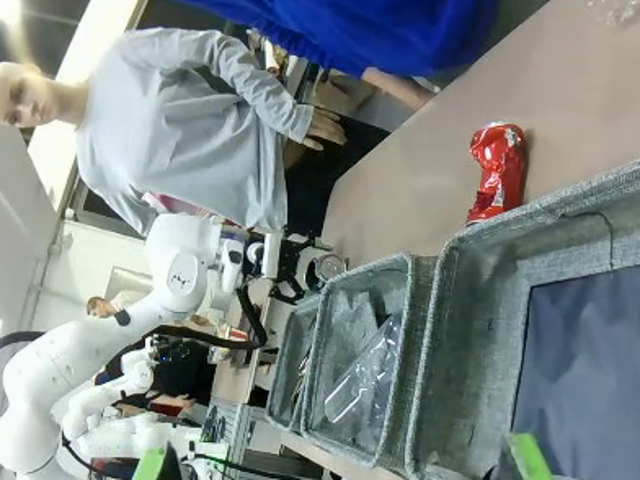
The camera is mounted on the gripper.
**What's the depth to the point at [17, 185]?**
426.6 cm

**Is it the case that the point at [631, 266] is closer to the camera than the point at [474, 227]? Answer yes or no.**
yes

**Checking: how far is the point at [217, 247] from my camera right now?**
102.4 cm

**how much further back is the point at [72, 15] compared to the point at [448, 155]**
323.3 cm

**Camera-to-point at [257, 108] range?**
128.9 cm

